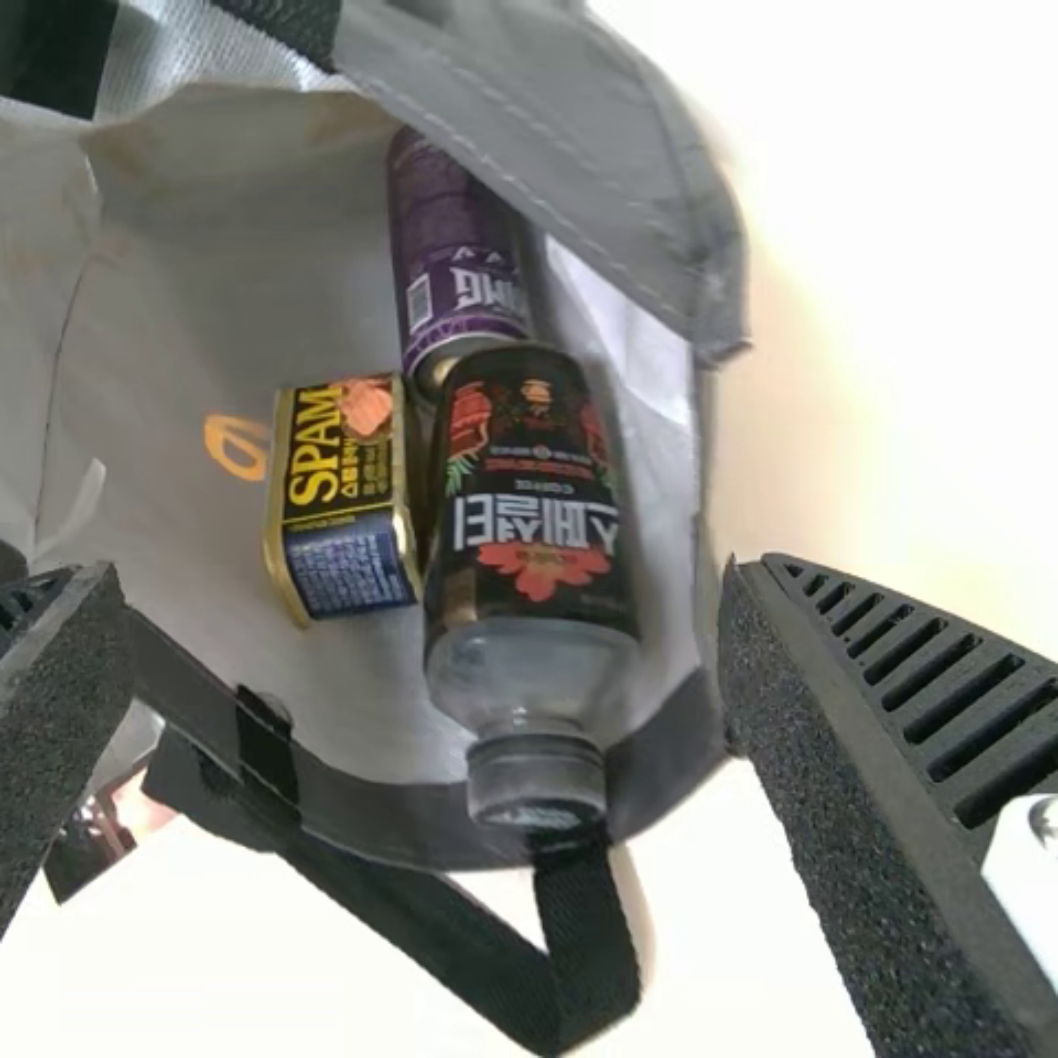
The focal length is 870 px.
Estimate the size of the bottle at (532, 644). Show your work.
Real size ≈ 16.5 cm
Opposite edges: (532, 344), (532, 829)
Apparent size = 829 − 344 = 485 px
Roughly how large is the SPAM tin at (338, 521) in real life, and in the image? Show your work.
Real size ≈ 9.2 cm
Opposite edges: (327, 383), (346, 614)
Apparent size = √((346 − 327)² + (614 − 383)²) = 232 px
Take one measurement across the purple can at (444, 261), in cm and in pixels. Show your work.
Real size ≈ 5.0 cm
Opposite edges: (396, 266), (514, 255)
Apparent size = √((514 − 396)² + (266 − 255)²) = 119 px
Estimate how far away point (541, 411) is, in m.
0.296
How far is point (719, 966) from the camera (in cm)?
25.7
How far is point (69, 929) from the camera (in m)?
0.299
